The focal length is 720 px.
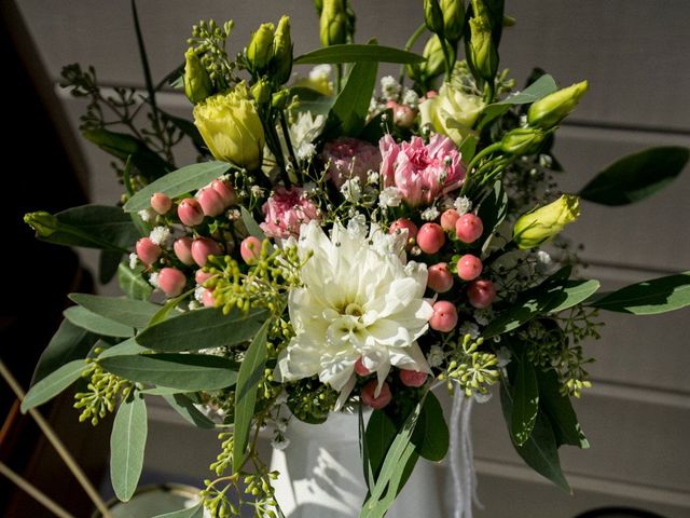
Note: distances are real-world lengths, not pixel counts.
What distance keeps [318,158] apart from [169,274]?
0.14m

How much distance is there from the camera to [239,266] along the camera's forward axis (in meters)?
0.52

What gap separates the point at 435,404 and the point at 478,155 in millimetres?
183

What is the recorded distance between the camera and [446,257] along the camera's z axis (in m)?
0.51

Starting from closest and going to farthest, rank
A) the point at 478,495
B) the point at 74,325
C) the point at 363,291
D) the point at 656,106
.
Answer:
the point at 363,291 < the point at 74,325 < the point at 656,106 < the point at 478,495

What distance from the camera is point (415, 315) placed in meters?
0.45

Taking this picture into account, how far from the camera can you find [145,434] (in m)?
0.54

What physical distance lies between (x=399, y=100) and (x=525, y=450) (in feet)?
1.01

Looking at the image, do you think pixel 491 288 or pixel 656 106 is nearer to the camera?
pixel 491 288

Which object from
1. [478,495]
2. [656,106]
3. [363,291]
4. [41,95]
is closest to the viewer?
[363,291]

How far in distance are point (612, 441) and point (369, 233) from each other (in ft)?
2.19

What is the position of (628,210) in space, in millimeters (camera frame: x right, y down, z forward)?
(330, -56, 835)

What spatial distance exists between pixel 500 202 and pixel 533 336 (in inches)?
3.8

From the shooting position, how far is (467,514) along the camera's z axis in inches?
26.4

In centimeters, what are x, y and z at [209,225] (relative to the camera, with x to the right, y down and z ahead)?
(-10, -2, 52)

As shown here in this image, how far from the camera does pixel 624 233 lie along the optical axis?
85cm

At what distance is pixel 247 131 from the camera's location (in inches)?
18.7

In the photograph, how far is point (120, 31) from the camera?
2.80ft

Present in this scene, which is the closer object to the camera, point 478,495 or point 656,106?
point 656,106

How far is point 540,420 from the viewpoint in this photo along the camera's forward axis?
0.54 metres

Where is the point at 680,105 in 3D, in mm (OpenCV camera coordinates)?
(351, -161, 750)

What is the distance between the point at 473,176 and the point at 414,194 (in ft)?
0.18
